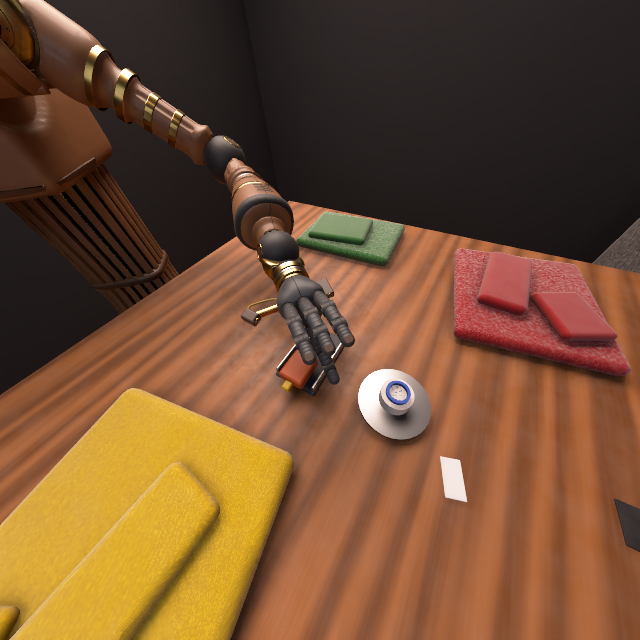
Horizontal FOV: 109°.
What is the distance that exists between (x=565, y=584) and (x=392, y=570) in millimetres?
192

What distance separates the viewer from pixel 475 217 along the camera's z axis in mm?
1671

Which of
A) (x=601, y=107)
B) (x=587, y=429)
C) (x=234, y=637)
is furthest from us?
(x=601, y=107)

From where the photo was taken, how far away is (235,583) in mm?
246

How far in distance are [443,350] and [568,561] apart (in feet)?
0.975

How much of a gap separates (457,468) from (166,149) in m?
2.126

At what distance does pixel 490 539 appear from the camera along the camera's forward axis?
11.05 inches

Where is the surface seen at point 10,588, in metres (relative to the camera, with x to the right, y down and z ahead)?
(-0.347, 0.301, 0.252)

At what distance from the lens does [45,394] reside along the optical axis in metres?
0.443

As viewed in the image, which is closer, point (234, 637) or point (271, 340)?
point (234, 637)

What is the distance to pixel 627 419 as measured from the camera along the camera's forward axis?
0.358 metres

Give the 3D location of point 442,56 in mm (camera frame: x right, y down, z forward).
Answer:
(680, -1462, 1245)

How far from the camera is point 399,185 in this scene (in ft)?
5.866

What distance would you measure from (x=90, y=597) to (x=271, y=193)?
582 mm

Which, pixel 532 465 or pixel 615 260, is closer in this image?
pixel 532 465

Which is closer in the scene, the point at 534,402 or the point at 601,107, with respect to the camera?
the point at 534,402

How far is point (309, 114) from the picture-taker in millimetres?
1776

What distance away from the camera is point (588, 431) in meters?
0.350

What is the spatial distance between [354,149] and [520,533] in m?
2.206

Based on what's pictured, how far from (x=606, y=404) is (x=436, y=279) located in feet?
1.222

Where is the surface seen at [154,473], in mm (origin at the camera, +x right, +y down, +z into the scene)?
(-233, 216, 316)

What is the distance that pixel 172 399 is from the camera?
42.2cm

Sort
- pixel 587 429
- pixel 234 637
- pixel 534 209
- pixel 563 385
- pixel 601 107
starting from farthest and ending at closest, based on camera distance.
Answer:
pixel 534 209, pixel 601 107, pixel 563 385, pixel 587 429, pixel 234 637
